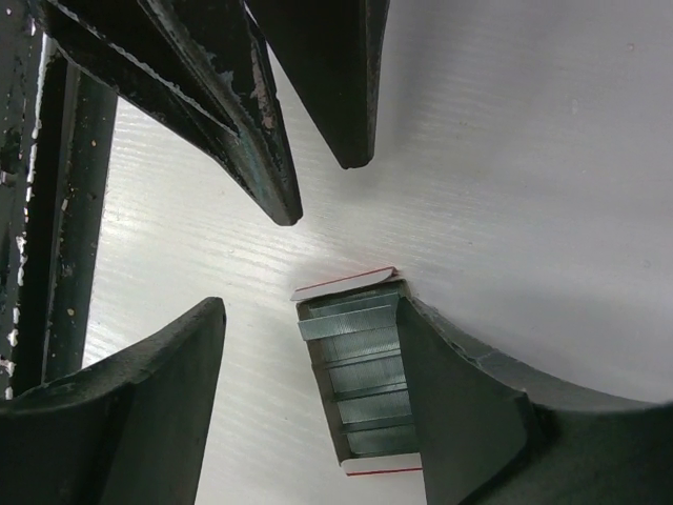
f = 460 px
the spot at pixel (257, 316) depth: 0.185 m
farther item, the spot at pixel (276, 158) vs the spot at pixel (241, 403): the spot at pixel (241, 403)
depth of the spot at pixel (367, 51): 0.112 m
